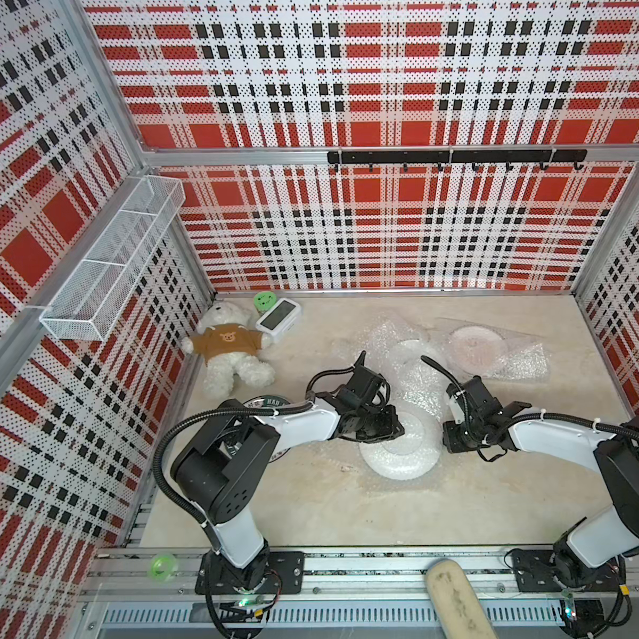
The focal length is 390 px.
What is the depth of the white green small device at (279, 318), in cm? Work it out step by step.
Edges: (263, 334), (295, 302)
Real size ≈ 13.2 cm
Size in pixels = √((295 - 263)² + (334 - 302)²) = 45 px
Distance = focal length · real size / size in pixels = 390 · 13.2 / 45 = 114.4 cm
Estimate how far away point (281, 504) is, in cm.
84.3
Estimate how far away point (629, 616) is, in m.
0.66
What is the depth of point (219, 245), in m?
1.14
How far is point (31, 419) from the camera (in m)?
0.64
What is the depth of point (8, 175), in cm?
60.4
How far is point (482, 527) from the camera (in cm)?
81.7
